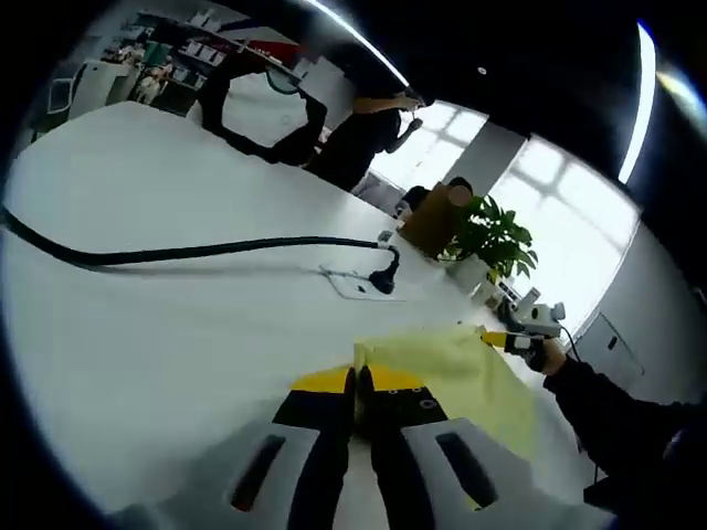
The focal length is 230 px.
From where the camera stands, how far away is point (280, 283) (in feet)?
0.615

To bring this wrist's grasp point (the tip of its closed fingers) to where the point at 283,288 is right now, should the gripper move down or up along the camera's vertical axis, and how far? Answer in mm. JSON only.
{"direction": "up", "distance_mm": 29}

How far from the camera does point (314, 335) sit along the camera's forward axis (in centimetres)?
16.2

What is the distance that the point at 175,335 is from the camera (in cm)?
8.8

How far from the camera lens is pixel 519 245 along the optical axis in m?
0.744

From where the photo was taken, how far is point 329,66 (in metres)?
3.458

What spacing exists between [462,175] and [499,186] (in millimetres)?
509

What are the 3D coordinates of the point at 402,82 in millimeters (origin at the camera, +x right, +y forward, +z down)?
(679, 2952, -2980)

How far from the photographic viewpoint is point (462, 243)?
2.671ft

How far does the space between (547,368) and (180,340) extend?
0.544 metres

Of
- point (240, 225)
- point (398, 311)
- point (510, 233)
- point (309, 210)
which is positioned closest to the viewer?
point (240, 225)

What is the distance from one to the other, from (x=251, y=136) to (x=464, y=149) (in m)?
2.918

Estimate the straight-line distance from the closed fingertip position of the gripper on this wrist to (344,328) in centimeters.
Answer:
6.9

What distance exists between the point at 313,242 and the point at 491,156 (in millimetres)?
2985

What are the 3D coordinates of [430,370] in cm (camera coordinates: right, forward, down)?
(6.4, 19.3, 10.0)

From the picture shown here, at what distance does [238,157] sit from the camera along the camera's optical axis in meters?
0.405

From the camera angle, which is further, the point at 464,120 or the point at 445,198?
the point at 464,120

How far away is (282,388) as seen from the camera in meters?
0.110

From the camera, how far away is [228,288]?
5.58 inches

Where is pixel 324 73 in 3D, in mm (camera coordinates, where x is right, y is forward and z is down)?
(-755, 3505, -3820)

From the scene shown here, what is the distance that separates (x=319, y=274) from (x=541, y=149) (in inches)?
121.73

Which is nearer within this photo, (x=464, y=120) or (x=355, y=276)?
(x=355, y=276)

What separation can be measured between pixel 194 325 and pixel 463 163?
3.126 metres

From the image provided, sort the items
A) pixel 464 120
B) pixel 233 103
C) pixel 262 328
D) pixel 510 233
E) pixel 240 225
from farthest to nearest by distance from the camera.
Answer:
pixel 464 120
pixel 510 233
pixel 233 103
pixel 240 225
pixel 262 328

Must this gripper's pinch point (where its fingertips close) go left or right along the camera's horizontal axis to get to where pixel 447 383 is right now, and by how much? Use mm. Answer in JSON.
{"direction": "right", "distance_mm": 85}

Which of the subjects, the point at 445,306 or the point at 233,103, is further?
the point at 233,103

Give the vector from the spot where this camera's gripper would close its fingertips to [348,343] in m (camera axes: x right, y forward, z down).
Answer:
(-0.008, 0.055, 0.015)
